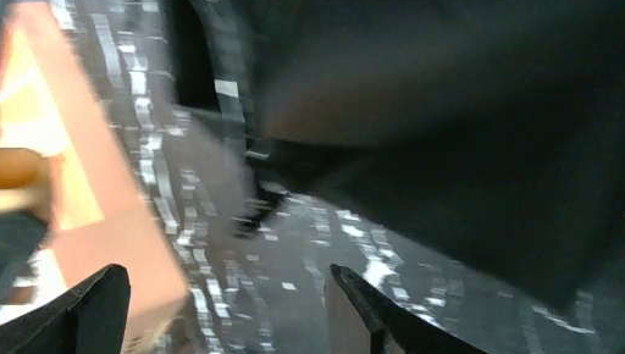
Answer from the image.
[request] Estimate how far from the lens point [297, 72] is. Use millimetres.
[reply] The camera is 242 millimetres from point [297, 72].
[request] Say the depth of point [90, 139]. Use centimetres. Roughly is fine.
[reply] It's 44 centimetres away.
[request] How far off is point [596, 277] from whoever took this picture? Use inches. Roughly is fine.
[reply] Looks like 6 inches.
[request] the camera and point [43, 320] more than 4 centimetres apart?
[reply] yes
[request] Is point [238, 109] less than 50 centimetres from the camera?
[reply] yes
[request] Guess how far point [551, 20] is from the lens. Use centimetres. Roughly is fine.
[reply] Point [551, 20] sits about 15 centimetres away.
